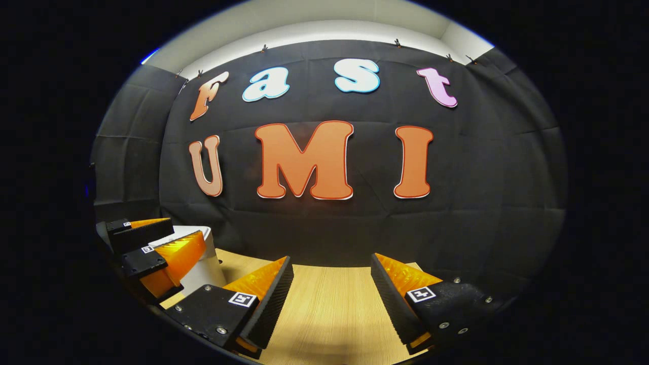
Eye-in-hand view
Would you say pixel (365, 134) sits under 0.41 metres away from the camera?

no

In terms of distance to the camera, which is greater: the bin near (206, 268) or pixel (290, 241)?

pixel (290, 241)

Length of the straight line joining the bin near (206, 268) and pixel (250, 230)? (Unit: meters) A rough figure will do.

0.32 metres

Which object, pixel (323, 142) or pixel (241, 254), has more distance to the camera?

pixel (241, 254)

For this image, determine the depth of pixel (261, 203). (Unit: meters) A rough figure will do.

0.59 metres

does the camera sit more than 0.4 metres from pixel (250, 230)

yes

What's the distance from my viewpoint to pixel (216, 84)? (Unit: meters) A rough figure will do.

0.56 metres

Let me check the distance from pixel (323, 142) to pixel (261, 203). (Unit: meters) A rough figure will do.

0.34 metres

